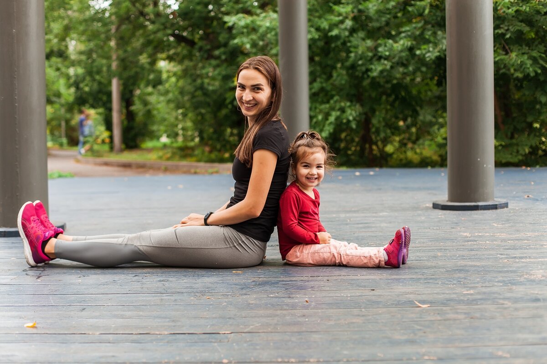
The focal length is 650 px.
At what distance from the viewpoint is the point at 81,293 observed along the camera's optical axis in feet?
10.6

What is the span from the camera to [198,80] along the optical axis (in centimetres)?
1614

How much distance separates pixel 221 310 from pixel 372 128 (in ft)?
38.8

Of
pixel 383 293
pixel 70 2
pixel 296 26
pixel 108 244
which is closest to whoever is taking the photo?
pixel 383 293

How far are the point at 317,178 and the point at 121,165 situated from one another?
17488mm

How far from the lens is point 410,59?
12.1m

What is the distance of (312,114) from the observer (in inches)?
531

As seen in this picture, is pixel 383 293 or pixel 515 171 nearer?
pixel 383 293

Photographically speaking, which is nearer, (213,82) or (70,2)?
(213,82)

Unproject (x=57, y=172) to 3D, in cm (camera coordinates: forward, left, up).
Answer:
(1437, 476, 22)

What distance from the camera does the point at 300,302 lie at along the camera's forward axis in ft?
9.62

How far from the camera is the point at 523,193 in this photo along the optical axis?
7477 mm

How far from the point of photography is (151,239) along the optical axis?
12.3ft

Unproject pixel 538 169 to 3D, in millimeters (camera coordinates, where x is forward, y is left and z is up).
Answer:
(11086, -4501, 221)

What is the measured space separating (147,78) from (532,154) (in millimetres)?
10349

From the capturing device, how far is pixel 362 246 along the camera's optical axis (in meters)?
4.39

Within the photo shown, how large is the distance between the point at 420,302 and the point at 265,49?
36.8ft

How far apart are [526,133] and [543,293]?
32.1 ft

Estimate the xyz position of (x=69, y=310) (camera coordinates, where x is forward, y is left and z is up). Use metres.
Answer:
(2.93, 0.92, -0.58)

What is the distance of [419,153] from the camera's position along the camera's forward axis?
13992 mm

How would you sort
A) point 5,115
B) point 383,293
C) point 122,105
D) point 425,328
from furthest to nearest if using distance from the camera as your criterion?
point 122,105 → point 5,115 → point 383,293 → point 425,328

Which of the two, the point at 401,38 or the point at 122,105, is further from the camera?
the point at 122,105

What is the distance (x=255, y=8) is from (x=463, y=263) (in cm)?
1118
